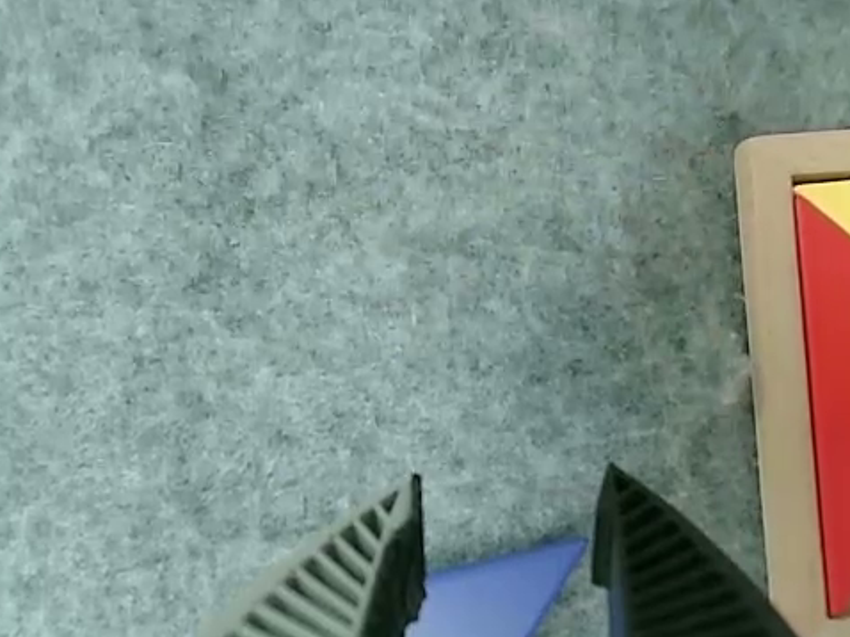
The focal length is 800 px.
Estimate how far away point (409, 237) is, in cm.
18.4
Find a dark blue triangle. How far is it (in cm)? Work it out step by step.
Pixel: (484, 621)
Edges: (436, 569), (534, 631)
Size in pixels = sqrt((534 - 436)^2 + (631 - 569)^2) = 116 px
Actual size ≈ 2.5 cm
Depth = focal length * actual size / size in pixels = 800 * 2.5 / 116 = 17.2 cm
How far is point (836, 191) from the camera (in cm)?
17.6
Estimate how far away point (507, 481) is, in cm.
18.5
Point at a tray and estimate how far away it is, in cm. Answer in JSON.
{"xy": [765, 367], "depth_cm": 18.0}
